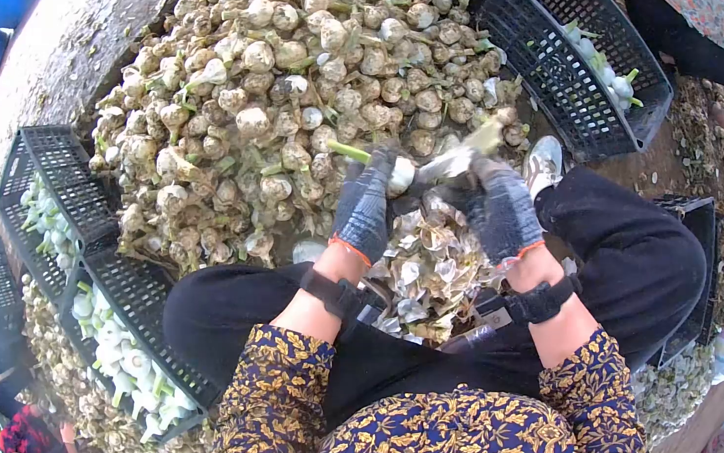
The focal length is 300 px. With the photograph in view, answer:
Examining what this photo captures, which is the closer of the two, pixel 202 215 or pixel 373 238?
pixel 373 238

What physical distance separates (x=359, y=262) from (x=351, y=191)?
0.236 feet

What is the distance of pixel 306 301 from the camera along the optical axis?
285 mm

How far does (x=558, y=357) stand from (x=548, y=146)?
1.631 feet

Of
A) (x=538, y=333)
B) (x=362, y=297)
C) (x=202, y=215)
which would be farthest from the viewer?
(x=202, y=215)

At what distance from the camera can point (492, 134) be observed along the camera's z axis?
0.29 metres

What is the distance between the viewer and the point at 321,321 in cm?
28.0

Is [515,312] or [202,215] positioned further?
[202,215]

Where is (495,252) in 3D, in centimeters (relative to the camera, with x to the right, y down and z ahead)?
(13.3, 2.5, 27.8)

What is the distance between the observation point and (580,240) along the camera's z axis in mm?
374

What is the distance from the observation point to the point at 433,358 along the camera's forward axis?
0.36 meters

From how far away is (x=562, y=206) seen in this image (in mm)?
441

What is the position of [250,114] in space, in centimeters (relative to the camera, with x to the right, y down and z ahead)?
(-18.1, -18.5, 44.9)

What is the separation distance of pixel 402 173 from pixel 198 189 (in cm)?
40.2

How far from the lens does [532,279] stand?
0.834ft

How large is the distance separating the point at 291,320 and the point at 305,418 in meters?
0.11

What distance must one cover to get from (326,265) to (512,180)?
199 millimetres

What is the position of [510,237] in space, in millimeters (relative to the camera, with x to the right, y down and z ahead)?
(139, 9, 257)

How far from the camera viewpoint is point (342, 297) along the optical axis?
0.965ft

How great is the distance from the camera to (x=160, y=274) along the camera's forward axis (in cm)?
62.3

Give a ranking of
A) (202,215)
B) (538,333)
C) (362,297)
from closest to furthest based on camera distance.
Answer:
(538,333) → (362,297) → (202,215)

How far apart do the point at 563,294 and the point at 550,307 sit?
2.0cm
